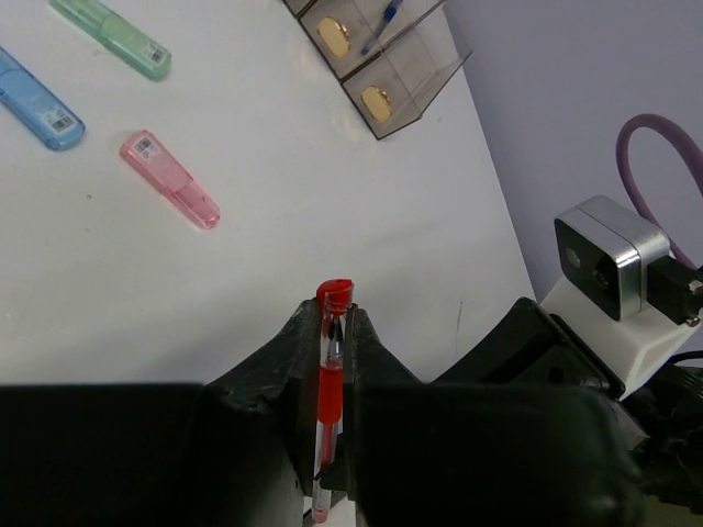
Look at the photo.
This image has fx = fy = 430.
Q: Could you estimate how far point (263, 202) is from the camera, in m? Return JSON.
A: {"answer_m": 0.380}
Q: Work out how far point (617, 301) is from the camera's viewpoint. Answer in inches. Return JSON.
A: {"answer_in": 6.8}
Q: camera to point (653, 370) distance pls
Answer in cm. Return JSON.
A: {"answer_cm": 18.0}
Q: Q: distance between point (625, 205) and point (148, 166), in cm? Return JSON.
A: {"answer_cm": 64.0}
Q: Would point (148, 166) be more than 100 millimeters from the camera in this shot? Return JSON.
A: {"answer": true}
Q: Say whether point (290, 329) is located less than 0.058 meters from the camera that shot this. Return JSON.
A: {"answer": false}
